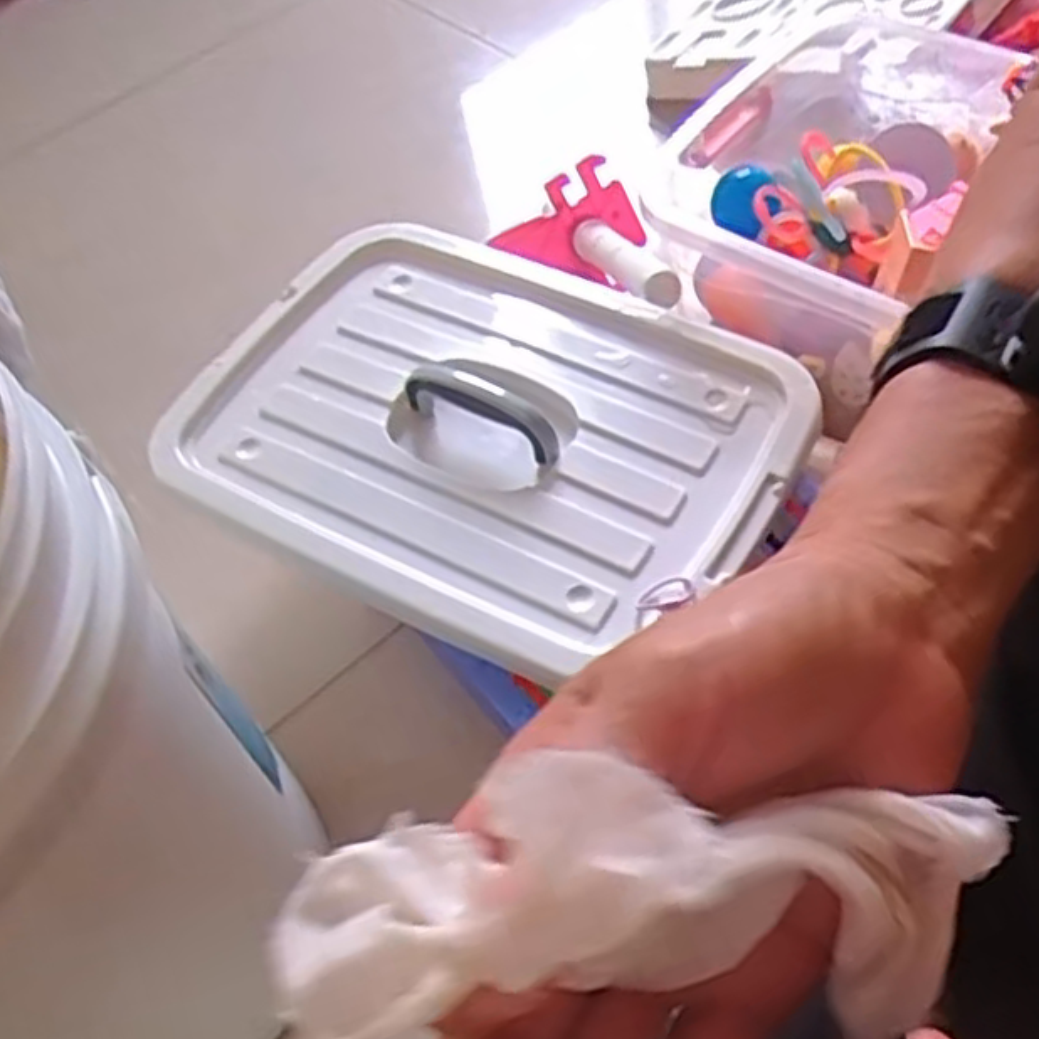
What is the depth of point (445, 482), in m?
0.676
